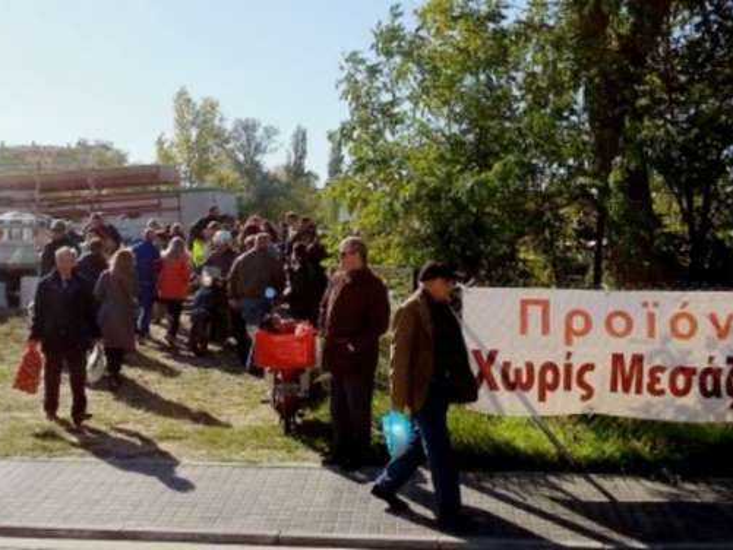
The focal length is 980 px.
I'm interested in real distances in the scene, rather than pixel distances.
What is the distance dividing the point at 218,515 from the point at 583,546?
8.59 feet

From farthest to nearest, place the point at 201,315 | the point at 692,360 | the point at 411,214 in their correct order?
the point at 201,315 → the point at 411,214 → the point at 692,360

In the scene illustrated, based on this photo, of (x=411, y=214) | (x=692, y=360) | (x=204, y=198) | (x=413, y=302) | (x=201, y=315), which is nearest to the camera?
(x=413, y=302)

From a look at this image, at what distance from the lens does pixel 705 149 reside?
10250mm

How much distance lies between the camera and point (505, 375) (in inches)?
339

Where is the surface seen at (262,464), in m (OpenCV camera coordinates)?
(-0.90, 1.64, 8.48)

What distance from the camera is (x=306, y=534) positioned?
687cm

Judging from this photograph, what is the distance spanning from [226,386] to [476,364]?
426 cm

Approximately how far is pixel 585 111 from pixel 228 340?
6643mm

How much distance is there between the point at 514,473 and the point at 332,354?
1.85 m

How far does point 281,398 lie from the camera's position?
9328 millimetres

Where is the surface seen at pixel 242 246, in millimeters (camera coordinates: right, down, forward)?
(-1856, -426, 14650)

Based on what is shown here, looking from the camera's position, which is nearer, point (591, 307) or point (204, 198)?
point (591, 307)

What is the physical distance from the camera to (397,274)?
10.8 metres

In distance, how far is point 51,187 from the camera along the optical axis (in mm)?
34851

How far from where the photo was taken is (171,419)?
10.3 meters

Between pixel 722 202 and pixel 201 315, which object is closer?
pixel 722 202

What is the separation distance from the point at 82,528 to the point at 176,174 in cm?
3095

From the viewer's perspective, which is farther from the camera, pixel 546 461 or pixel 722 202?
pixel 722 202

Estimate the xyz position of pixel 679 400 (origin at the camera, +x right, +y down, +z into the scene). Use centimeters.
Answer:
(272, 109, 848)

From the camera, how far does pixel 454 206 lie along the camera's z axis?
34.1 feet

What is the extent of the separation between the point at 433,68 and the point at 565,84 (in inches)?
57.1

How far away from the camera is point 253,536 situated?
6.86 metres
